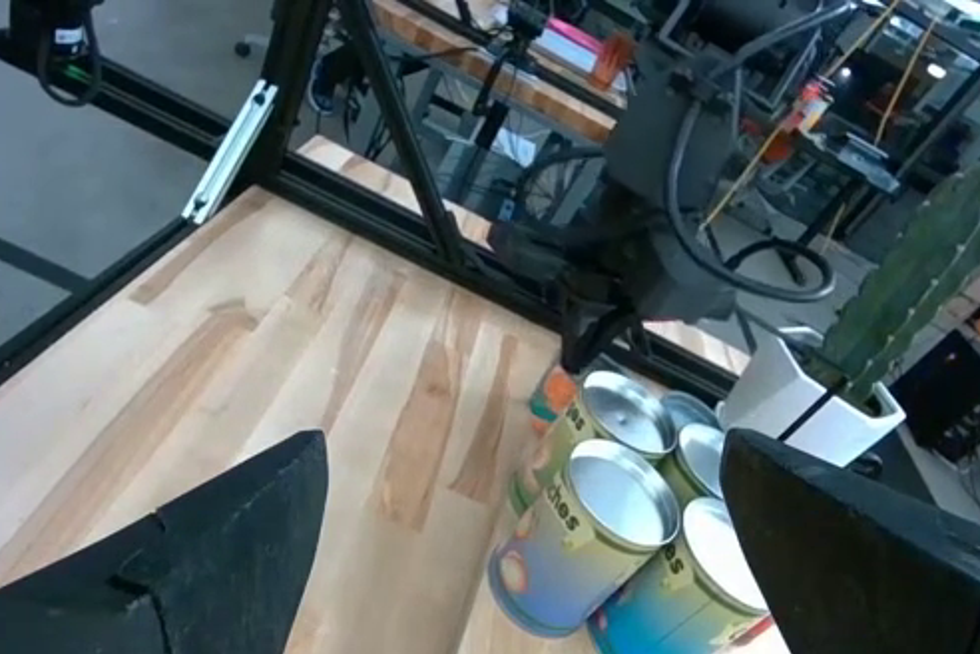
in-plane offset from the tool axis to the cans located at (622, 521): Right 6 centimetres, down 14 centimetres.
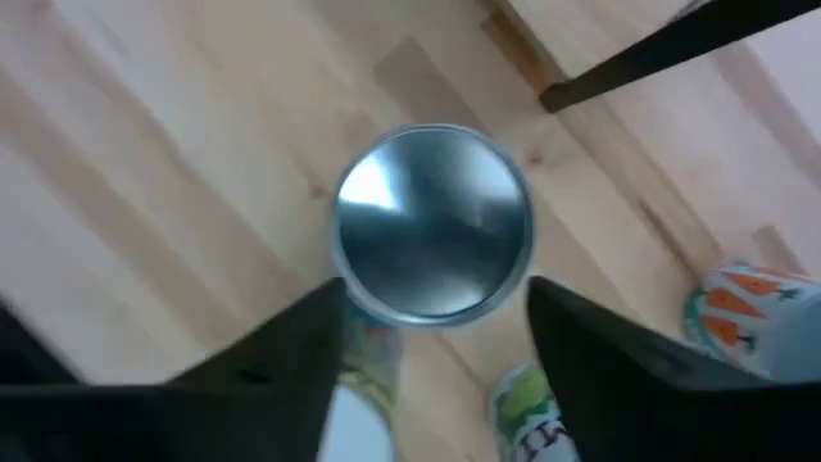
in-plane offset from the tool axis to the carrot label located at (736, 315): Right 14 centimetres, down 5 centimetres.
